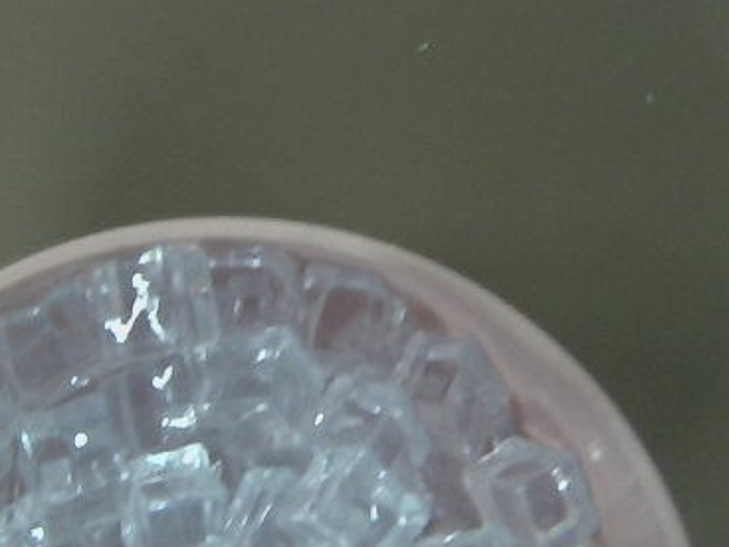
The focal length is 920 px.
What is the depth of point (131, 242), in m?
0.21
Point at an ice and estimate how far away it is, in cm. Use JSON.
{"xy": [549, 486], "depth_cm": 22.6}
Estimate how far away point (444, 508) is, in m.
0.23
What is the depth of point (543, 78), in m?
0.27
